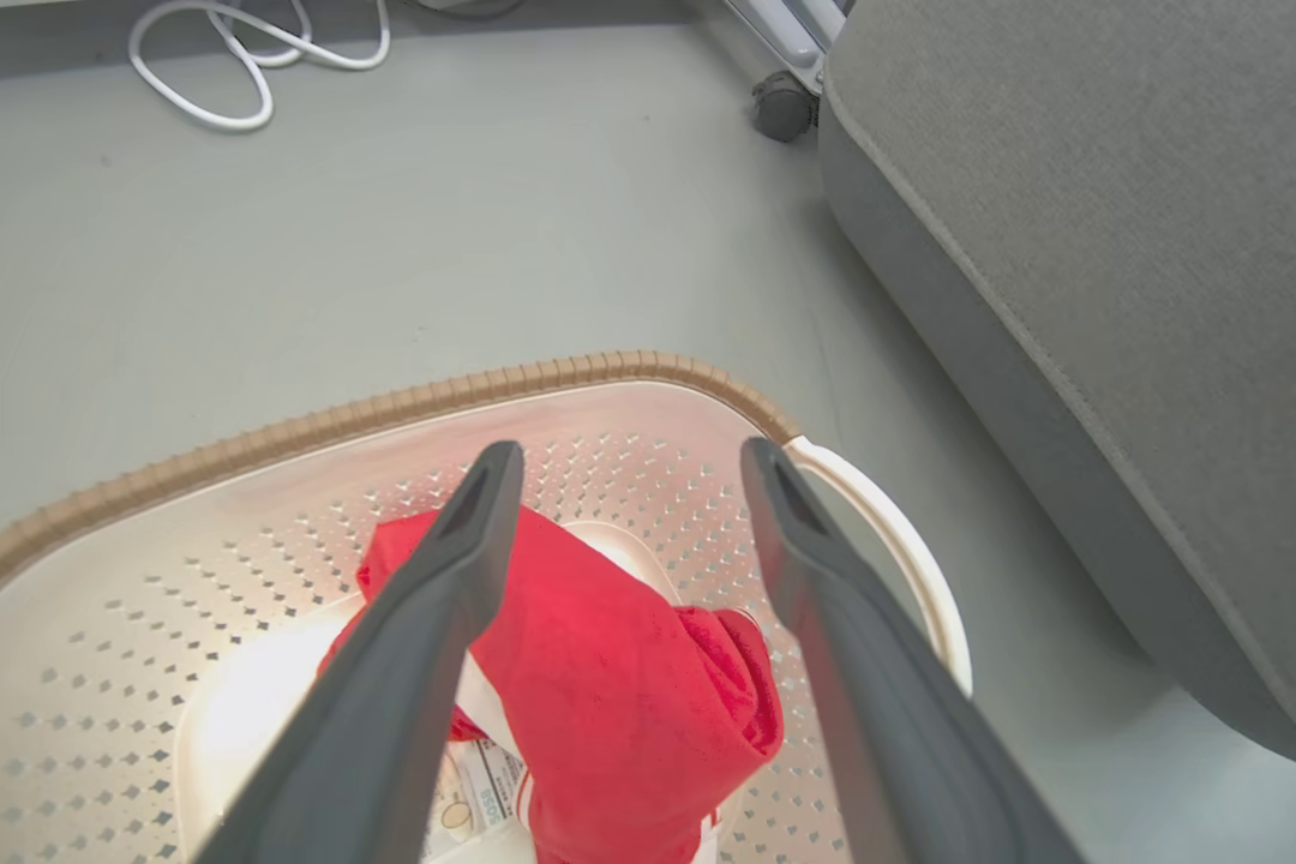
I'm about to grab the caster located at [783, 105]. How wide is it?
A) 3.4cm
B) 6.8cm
B

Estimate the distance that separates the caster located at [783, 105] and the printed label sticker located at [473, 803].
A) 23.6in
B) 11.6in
A

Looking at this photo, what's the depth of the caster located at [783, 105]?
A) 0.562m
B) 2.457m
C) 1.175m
A

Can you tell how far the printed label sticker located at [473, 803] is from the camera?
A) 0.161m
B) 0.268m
B

